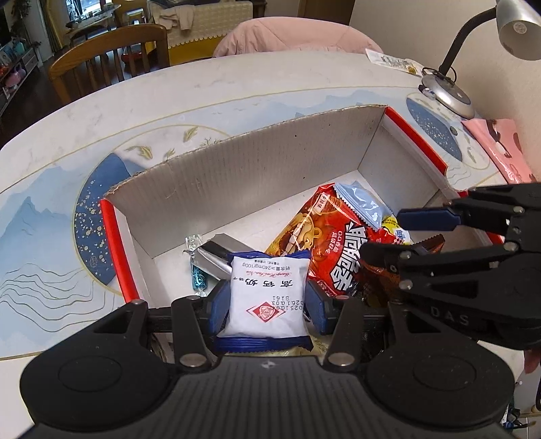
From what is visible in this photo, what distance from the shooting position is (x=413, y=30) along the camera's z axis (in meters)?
0.601

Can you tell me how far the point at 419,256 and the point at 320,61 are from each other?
20.97 inches

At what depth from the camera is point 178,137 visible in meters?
0.322

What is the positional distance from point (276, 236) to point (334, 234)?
64mm

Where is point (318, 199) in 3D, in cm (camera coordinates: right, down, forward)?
(4.7, -2.4, 22.9)

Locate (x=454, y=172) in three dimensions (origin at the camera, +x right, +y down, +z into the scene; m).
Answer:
(0.326, -0.092, 0.347)

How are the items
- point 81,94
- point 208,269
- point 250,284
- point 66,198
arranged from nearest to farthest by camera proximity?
point 250,284 → point 208,269 → point 66,198 → point 81,94

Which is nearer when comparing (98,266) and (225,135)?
(98,266)

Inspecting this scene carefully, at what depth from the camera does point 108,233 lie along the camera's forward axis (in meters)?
0.133

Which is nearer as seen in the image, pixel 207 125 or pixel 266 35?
pixel 207 125

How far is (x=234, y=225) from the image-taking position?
0.261m

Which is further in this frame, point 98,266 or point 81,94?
point 81,94

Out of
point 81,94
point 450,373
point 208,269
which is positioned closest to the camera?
point 450,373

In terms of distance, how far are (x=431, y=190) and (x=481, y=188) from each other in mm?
80

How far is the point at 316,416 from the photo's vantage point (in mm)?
41

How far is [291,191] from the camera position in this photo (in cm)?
27.6

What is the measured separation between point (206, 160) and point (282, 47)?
2.055 ft

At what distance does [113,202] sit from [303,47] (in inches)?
26.82

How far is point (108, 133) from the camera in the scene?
323mm

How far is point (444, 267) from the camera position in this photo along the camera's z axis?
0.100 meters

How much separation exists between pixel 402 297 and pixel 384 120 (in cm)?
20.5

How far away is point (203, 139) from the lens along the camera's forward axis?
1.059 ft

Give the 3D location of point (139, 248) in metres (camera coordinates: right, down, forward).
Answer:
(-0.112, 0.020, 0.201)
